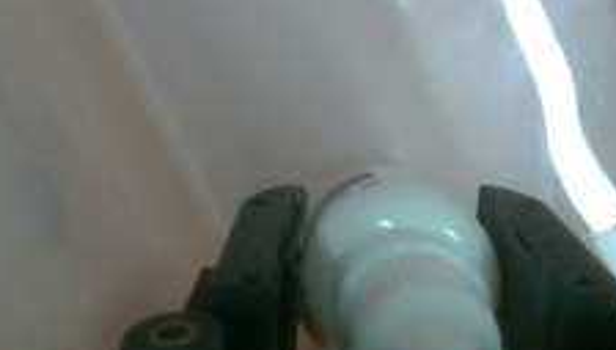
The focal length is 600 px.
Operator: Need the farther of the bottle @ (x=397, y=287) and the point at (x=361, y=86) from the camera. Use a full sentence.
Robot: Given the bottle @ (x=397, y=287) and the point at (x=361, y=86), the farther one from the lens is the point at (x=361, y=86).
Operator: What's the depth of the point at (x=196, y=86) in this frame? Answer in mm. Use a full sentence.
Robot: From where the picture was taken, the point at (x=196, y=86) is about 158 mm away.
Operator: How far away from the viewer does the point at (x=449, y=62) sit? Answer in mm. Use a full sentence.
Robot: The point at (x=449, y=62) lies at roughly 151 mm from the camera.
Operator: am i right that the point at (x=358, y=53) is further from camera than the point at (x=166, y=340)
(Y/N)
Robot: Y
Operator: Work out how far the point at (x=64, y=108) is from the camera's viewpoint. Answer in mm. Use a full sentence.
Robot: From where the picture was taken, the point at (x=64, y=108) is about 162 mm away.
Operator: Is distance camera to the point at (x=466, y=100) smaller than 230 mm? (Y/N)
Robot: Y
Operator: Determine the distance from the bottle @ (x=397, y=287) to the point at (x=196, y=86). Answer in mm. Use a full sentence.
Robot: The point at (x=196, y=86) lies at a distance from the bottle @ (x=397, y=287) of about 99 mm.
